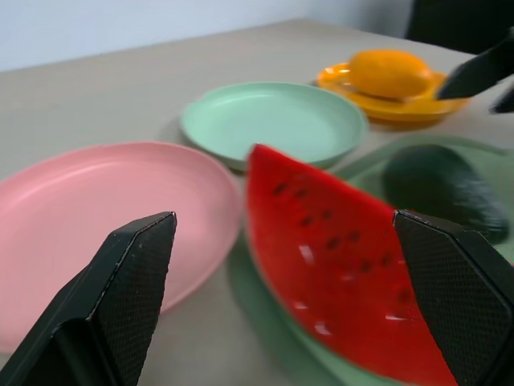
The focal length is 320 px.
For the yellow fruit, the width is 6 cm.
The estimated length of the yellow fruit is 10 cm.
